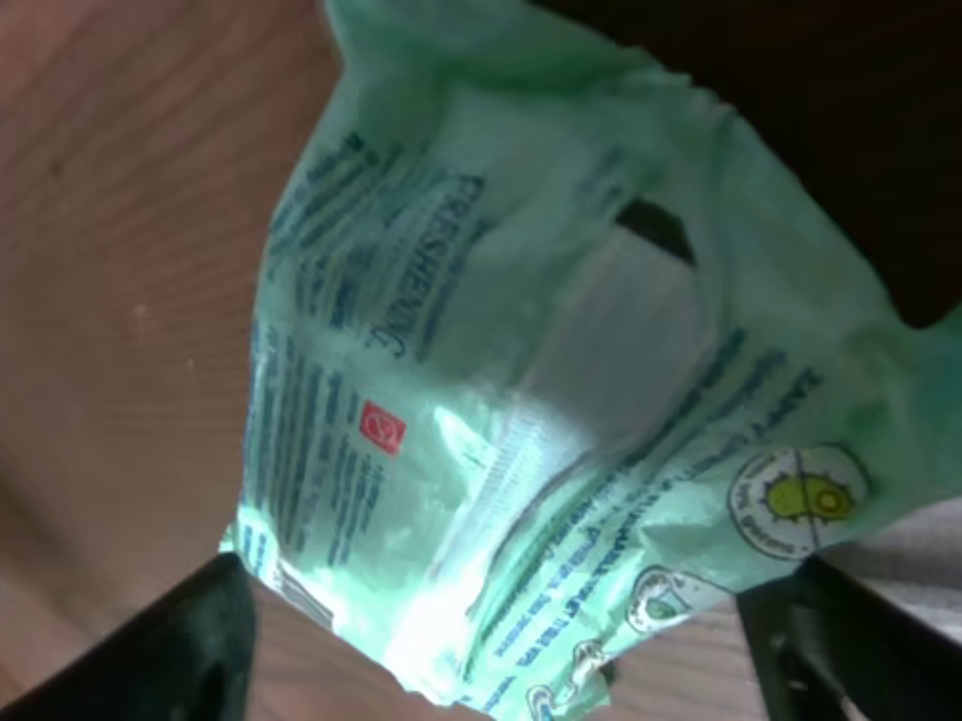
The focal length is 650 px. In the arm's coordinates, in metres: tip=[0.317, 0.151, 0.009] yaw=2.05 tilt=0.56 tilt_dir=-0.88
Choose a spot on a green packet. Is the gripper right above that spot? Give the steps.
Green packet: pixel (588, 417)
Going straight down, the gripper lands at: (479, 596)
Offset right in the image ≈ 0.014 m
Offset up in the image ≈ 0.038 m
Image right, in the arm's axes = (cos(yaw), sin(yaw)) = (cos(2.05), sin(2.05)) = (-0.461, 0.887)
Image up, in the arm's axes = (-sin(yaw), cos(yaw)) = (-0.887, -0.461)
Move = offset right × image right + offset up × image up = 0.014 × (-0.461, 0.887) + 0.038 × (-0.887, -0.461) = (-0.040, -0.005) m
New position = tip + move = (0.317, 0.151) + (-0.040, -0.005) = (0.277, 0.146) m
Length of the move = √((-0.040)² + (-0.005)²) = 0.040 m
Lined up (within 0.02 m)? 0.040 ≥ 0.02, so no
